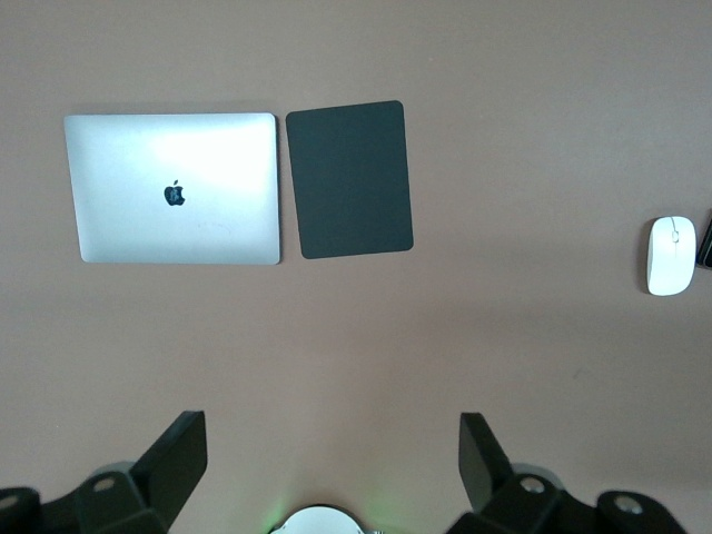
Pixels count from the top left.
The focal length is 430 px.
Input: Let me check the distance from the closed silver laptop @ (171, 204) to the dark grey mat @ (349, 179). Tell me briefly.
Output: Looks like 10.2 inches.
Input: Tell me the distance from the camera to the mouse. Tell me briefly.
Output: Somewhere near 23.2 inches.
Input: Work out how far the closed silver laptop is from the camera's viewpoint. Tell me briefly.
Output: 24.4 inches or so.
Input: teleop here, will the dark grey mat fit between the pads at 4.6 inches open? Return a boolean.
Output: false
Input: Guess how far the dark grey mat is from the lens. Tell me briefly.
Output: Close to 24.0 inches.
